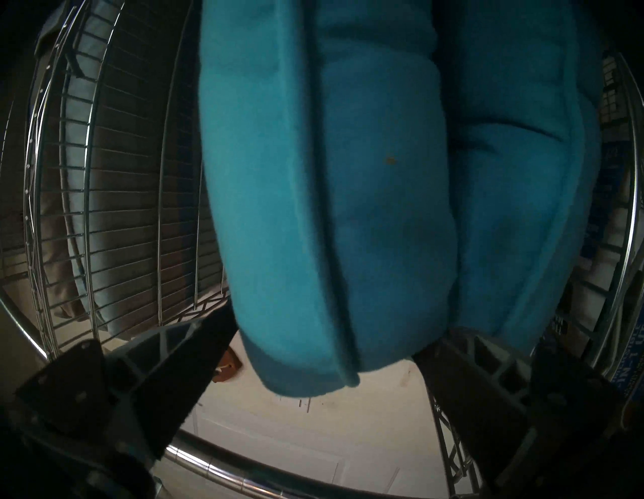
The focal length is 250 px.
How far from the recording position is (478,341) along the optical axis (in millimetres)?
71

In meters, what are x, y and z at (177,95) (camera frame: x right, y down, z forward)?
(-0.173, -0.184, 0.265)

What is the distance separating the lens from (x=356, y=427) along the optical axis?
2.261 feet

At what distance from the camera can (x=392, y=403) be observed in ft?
2.12

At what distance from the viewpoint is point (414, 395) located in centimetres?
62.9

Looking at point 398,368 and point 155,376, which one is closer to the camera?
point 155,376

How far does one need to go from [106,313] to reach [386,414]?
72.9 cm

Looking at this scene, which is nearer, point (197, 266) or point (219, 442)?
point (197, 266)

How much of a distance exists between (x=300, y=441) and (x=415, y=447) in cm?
37.8

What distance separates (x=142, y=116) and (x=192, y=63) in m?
0.11

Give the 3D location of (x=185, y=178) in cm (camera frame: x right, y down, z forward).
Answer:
(-18.1, -9.2, 31.3)

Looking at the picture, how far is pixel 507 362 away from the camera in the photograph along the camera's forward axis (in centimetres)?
6.0

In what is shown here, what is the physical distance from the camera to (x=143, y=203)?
0.26m

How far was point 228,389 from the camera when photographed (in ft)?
2.51

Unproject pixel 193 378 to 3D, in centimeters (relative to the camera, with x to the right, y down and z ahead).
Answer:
(-4.3, 4.4, 7.6)

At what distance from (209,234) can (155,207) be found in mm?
118

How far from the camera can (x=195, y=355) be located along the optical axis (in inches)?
3.06

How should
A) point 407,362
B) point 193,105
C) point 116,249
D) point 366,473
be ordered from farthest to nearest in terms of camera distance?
point 366,473 → point 407,362 → point 193,105 → point 116,249

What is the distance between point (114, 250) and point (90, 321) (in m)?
0.08

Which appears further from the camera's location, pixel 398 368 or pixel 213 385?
pixel 213 385

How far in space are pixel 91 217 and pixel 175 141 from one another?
14.0 cm

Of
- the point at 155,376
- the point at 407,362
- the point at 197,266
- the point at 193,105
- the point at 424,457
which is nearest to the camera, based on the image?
the point at 155,376

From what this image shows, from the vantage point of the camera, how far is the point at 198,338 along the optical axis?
0.262 feet
